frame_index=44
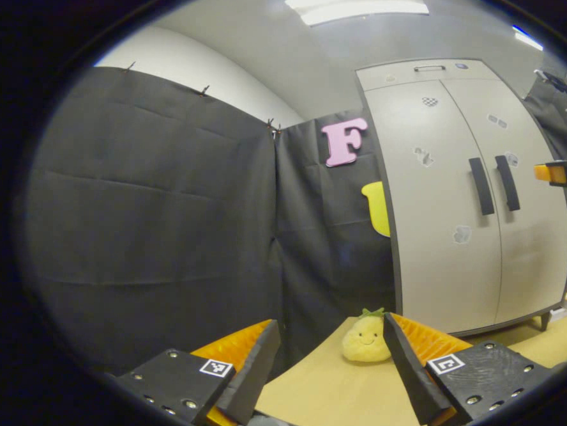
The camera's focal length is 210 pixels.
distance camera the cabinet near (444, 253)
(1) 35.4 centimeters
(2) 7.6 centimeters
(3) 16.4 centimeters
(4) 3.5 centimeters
1
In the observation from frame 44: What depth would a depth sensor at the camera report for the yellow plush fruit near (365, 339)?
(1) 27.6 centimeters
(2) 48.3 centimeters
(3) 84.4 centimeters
2
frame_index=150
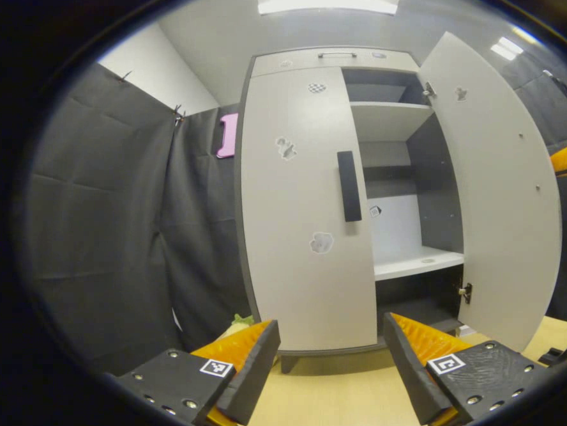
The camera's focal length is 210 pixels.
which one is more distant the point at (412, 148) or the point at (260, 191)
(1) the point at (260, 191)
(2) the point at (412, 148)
2
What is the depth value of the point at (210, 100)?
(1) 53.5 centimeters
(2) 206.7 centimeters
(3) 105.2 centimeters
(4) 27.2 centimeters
2
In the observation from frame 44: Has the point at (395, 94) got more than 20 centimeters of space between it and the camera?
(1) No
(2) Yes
2
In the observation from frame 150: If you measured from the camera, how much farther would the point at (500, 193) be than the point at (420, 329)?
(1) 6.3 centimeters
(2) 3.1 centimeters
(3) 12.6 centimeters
3
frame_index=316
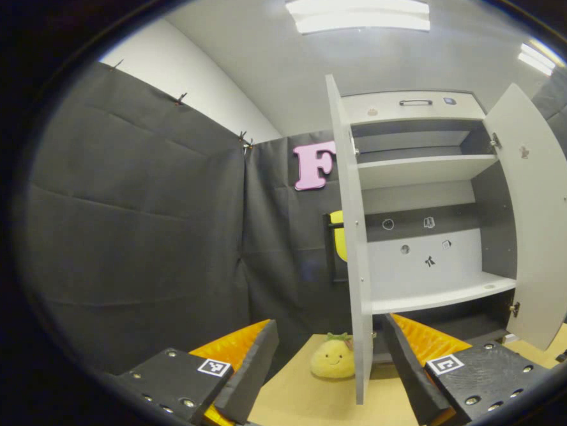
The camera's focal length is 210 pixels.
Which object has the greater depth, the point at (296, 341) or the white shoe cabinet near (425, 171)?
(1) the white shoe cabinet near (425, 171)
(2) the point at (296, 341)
2
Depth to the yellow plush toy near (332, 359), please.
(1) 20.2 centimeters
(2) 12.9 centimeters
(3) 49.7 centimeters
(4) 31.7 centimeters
3
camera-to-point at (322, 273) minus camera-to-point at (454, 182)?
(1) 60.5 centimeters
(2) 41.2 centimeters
2
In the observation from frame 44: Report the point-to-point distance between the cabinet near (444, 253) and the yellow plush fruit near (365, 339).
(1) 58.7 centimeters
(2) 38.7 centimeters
2
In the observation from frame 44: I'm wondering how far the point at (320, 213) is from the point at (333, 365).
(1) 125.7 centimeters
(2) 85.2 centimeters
2
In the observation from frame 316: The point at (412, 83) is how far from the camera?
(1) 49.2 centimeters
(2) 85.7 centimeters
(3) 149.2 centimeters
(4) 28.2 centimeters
3
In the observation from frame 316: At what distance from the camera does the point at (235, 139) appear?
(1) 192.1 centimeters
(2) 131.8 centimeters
2
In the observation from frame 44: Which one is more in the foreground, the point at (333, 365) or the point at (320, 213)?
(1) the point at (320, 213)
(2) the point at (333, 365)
2
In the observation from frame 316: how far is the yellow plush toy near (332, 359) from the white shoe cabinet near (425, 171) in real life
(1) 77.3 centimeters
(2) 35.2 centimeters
1
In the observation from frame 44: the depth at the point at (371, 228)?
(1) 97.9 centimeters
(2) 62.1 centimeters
1
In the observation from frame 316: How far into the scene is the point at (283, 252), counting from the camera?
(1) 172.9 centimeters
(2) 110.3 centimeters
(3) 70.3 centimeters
2
